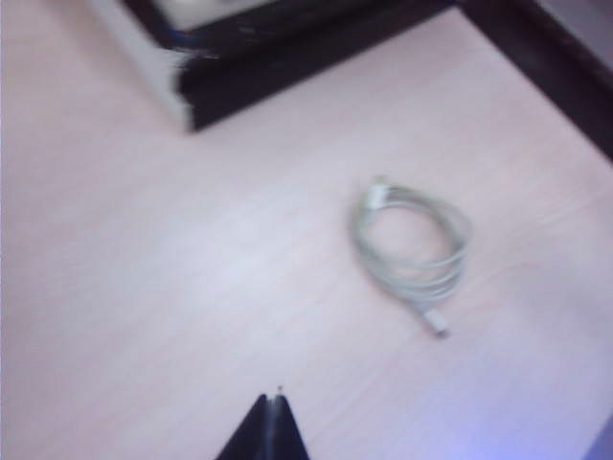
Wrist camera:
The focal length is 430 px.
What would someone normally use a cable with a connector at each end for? It is normally used to link two devices so that power or data can pass between them.
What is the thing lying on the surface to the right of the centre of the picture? It is a pale cable wound into a loop, with a connector at each end.
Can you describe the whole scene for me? A blurry view shows a pale, light wood-like surface with a looped, light-coloured cable lying on it. A black and white object sits at the top left, and a dark strip runs along the top right. The dark pointed tip of what is probably the gripper pokes in at the bottom, and there is a bluish glow at the lower right.
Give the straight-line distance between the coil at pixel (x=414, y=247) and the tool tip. 223 mm
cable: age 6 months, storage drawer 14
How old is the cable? 6 months
